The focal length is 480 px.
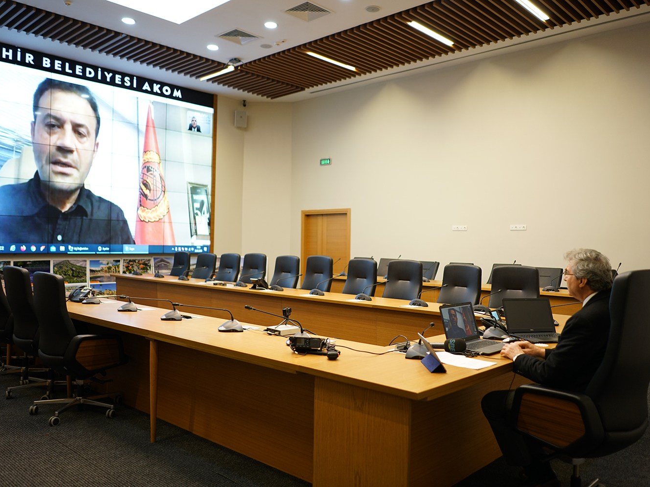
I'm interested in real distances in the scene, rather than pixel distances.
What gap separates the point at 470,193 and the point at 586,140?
6.13 feet

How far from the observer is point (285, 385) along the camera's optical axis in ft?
8.51

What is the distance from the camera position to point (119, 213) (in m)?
8.79

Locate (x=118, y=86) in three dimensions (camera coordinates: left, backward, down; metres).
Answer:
(3.77, -8.81, -2.87)

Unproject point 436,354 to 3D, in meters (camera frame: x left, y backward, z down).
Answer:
(-0.56, -2.38, 0.56)

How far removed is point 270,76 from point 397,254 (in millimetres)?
4088

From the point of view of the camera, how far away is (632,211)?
21.1 feet

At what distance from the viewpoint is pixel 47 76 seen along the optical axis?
7987 millimetres

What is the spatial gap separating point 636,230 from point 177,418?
20.5 ft

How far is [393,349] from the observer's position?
8.50 feet

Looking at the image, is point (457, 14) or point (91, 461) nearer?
point (91, 461)

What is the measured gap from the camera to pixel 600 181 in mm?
6673

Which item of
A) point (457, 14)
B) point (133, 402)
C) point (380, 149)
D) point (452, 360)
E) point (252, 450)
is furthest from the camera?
point (380, 149)

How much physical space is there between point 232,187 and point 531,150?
6.07 metres

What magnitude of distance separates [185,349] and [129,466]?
787 millimetres

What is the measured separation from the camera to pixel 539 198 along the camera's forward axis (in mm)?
7222

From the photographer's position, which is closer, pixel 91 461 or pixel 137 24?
pixel 91 461

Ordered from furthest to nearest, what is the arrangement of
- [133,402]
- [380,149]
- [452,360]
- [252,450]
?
[380,149] > [133,402] > [252,450] > [452,360]

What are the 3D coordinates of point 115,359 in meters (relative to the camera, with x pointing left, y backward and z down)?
(1.52, -3.49, 0.84)

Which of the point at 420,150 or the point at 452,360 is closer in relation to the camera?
the point at 452,360

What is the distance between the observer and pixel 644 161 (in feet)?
20.8

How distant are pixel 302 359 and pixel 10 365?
3880 millimetres

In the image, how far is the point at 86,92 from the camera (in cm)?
839
